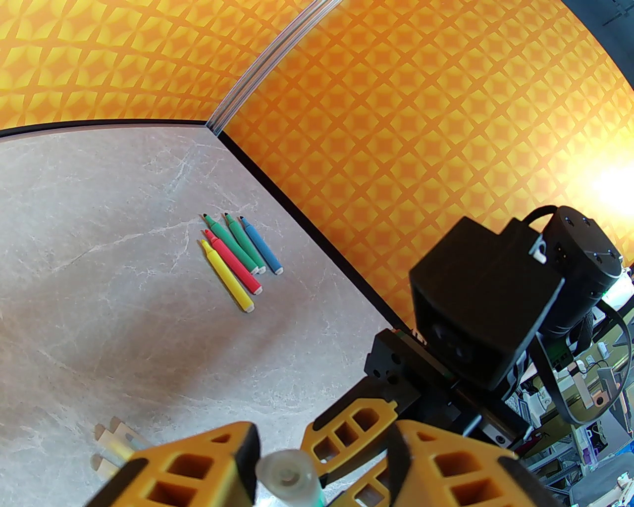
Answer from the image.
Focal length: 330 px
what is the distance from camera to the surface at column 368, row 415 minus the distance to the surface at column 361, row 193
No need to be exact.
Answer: -60 centimetres
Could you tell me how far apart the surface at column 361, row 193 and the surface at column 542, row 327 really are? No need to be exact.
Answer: 61 centimetres
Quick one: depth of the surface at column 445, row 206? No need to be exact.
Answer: 69 centimetres
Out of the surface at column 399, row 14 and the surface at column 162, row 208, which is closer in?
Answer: The surface at column 162, row 208
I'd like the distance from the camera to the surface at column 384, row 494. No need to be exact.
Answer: 11 centimetres
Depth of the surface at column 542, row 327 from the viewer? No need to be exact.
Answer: 16 centimetres
